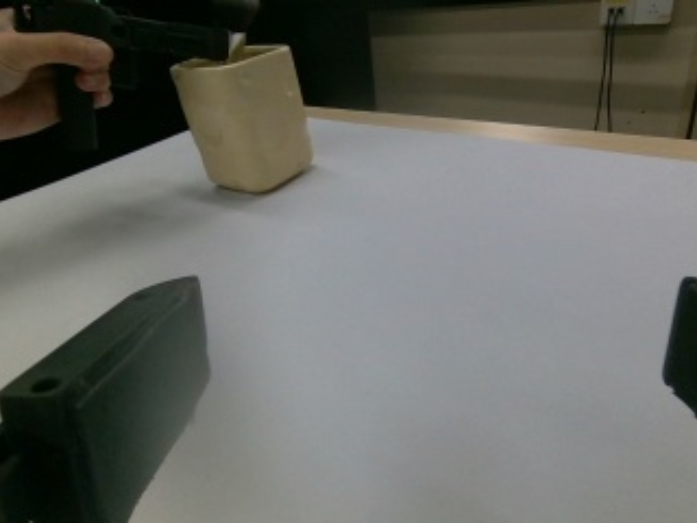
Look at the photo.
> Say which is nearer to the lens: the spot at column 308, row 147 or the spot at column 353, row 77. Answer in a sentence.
For the spot at column 308, row 147 versus the spot at column 353, row 77, closer to the camera is the spot at column 308, row 147.
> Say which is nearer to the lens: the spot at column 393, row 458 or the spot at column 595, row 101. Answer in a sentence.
For the spot at column 393, row 458 versus the spot at column 595, row 101, closer to the camera is the spot at column 393, row 458.
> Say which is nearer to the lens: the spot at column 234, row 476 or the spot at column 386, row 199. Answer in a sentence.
For the spot at column 234, row 476 versus the spot at column 386, row 199, closer to the camera is the spot at column 234, row 476.
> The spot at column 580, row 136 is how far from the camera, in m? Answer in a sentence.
The spot at column 580, row 136 lies at roughly 0.463 m from the camera.
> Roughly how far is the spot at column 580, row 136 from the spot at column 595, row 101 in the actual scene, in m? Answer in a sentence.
In the real scene, the spot at column 580, row 136 and the spot at column 595, row 101 are separated by 1.018 m, point to point.
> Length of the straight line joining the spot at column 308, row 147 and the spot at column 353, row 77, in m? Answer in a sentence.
The spot at column 308, row 147 and the spot at column 353, row 77 are 1.026 m apart.
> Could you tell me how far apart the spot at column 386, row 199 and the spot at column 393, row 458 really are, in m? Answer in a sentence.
The real-world distance between the spot at column 386, row 199 and the spot at column 393, row 458 is approximately 0.227 m.
